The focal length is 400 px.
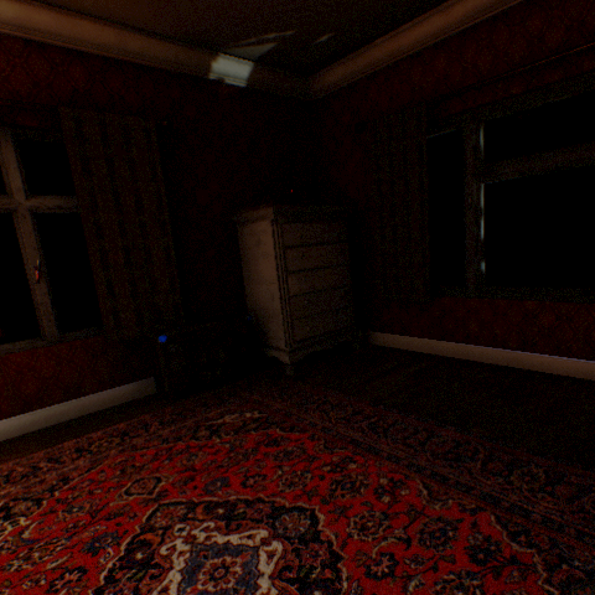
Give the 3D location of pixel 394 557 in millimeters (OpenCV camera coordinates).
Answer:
(399, 1059, 1509)

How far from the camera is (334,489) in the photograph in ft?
6.58

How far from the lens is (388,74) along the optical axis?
4151 mm

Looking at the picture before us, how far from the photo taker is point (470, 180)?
368cm

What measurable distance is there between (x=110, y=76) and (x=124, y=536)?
358 cm

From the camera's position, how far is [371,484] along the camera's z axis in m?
2.00

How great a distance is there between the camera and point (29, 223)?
342 cm

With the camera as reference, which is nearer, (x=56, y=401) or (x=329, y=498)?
(x=329, y=498)

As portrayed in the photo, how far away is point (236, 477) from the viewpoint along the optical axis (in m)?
2.23

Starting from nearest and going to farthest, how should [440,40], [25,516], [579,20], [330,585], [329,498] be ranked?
[330,585]
[329,498]
[25,516]
[579,20]
[440,40]

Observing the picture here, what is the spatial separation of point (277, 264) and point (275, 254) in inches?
3.8

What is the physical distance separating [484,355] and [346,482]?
92.5 inches

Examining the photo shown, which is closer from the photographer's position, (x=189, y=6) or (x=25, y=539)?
(x=25, y=539)

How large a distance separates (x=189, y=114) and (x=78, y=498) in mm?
3444

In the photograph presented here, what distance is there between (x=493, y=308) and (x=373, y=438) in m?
1.93

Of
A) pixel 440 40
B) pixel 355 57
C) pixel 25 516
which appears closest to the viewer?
pixel 25 516

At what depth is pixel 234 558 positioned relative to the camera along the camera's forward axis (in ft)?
5.35

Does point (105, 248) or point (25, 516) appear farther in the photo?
point (105, 248)

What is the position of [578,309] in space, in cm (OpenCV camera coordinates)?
(230, 10, 305)

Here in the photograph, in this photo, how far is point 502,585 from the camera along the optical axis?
129cm

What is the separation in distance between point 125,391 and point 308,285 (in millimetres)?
2007

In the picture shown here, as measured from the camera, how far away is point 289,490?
6.71 ft

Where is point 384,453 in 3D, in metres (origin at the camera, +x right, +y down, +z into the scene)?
(0.53, 0.94, 2.28)
